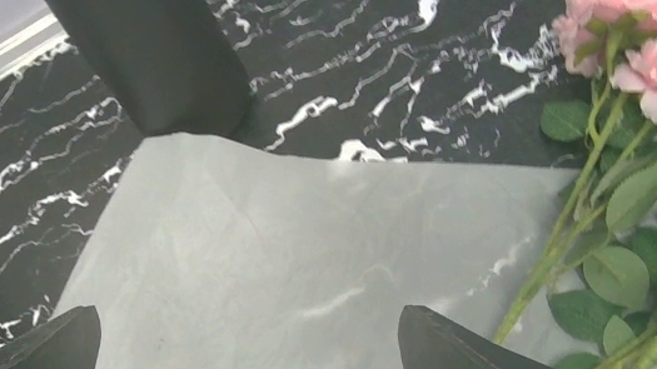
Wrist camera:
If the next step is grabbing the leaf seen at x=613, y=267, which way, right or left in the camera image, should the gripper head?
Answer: right
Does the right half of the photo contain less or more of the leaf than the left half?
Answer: more
